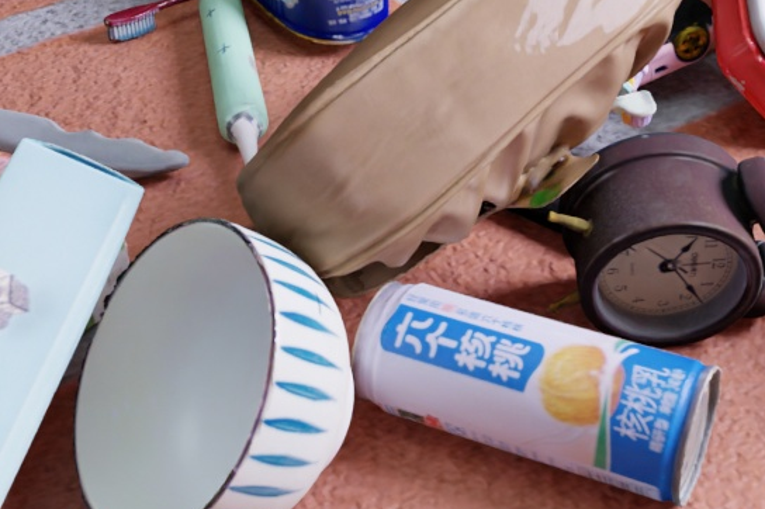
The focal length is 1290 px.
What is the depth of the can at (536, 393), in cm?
49.5
